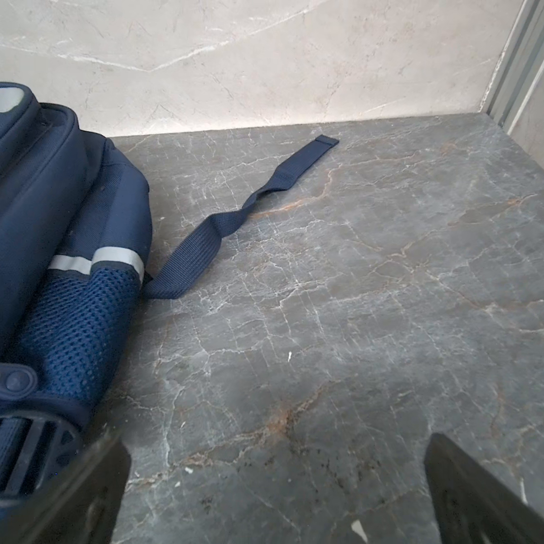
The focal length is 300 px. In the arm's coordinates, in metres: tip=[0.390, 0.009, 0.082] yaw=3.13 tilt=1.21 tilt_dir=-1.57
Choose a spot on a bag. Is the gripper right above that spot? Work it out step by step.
Bag: at (5, 216)
Spot straight below the gripper: (281, 491)
Gap right in the image ~ -0.144 m
Gap up in the image ~ 0.106 m
Image right, in the arm's axes = (cos(yaw), sin(yaw)) = (cos(3.13), sin(3.13)) = (-1.000, 0.012)
Image up, in the arm's axes = (-sin(yaw), cos(yaw)) = (-0.012, -1.000)
Move = gap right * image right + gap up * image up = -0.144 * (-1.000, 0.012) + 0.106 * (-0.012, -1.000) = (0.143, -0.108) m
Goal = tip + move = (0.390, 0.009) + (0.143, -0.108) = (0.533, -0.099) m
Length of the move = sqrt(0.143**2 + (-0.108)**2) = 0.179 m
Lined up (within 0.02 m)? 0.179 >= 0.02, so no
